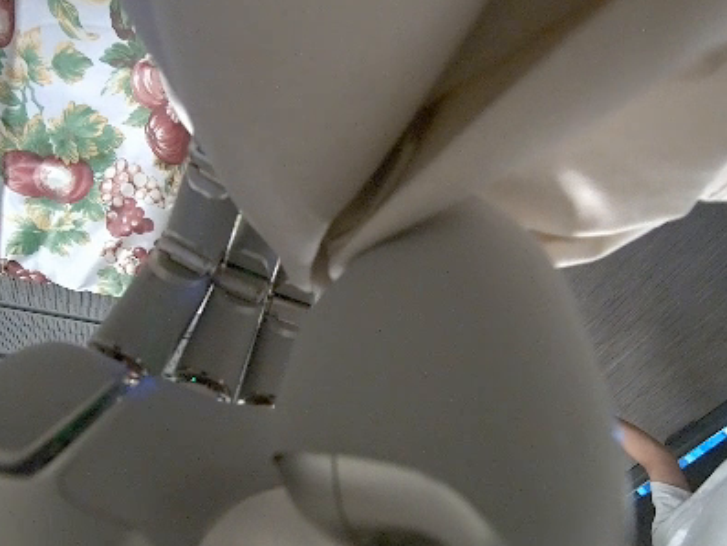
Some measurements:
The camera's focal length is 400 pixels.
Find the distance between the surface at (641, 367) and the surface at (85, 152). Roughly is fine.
185 cm.

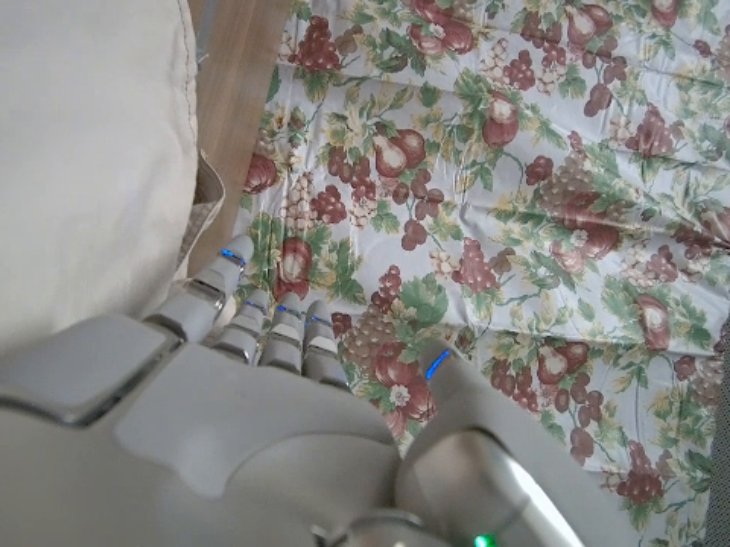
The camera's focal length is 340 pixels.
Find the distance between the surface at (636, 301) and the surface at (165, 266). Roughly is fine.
72 cm.

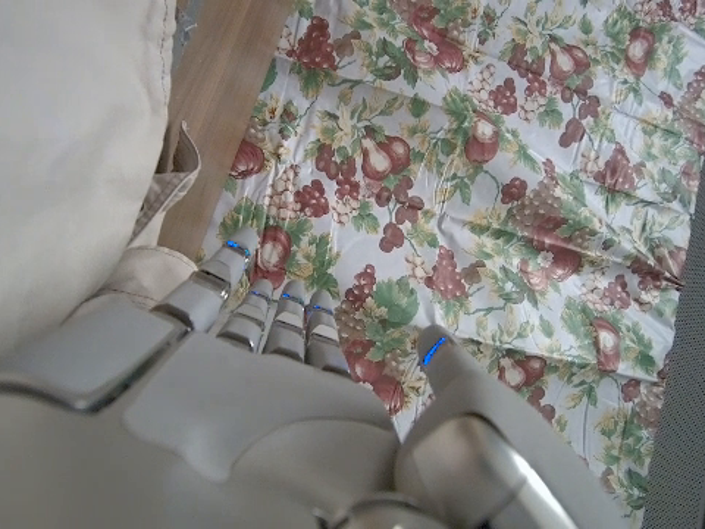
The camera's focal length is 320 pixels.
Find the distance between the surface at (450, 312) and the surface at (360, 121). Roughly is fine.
33 cm.

